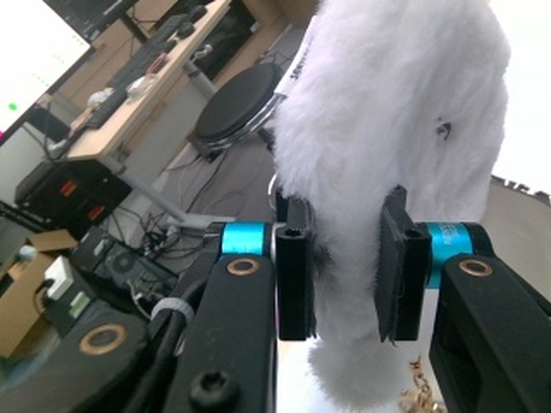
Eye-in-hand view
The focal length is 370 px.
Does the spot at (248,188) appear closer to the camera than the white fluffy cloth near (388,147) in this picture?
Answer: no
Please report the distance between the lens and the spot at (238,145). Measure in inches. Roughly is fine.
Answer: Roughly 82 in from the viewpoint.
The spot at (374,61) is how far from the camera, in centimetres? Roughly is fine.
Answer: It's roughly 9 cm from the lens.
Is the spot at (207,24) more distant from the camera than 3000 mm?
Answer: no
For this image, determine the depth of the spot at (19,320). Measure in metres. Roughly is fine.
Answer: Estimated at 1.95 m.
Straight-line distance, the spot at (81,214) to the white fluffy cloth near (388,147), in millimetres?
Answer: My estimate is 2678 mm.
